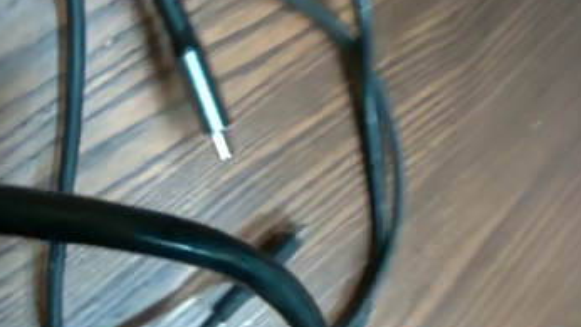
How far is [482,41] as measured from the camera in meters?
0.22

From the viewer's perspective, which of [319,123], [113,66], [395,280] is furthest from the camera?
[395,280]

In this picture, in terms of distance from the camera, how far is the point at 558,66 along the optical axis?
0.25 m

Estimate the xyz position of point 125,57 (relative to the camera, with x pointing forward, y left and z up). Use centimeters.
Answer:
(14.4, 4.4, 2.8)

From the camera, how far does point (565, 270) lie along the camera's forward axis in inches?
11.32

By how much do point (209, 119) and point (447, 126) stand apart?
10.5 centimetres

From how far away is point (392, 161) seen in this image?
205mm

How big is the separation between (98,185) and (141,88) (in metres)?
0.03

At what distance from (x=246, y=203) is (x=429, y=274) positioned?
9.7 centimetres

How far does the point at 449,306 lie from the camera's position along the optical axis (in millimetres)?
239

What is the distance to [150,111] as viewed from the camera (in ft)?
0.49

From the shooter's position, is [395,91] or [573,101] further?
[573,101]

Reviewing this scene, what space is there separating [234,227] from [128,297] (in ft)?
0.13

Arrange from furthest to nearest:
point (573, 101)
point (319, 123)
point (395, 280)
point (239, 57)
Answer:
point (573, 101) → point (395, 280) → point (319, 123) → point (239, 57)

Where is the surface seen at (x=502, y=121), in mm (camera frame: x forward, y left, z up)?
(238, -88, 17)

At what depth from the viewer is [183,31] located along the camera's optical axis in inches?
5.89

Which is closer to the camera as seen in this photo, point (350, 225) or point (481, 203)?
point (350, 225)

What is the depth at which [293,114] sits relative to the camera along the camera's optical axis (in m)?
0.18

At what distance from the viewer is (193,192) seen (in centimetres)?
16.1

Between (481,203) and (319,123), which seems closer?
(319,123)

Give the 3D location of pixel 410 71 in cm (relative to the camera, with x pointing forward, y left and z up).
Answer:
(20.3, -4.3, 3.3)

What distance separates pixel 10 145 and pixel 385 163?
0.13 m

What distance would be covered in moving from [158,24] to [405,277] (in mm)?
137
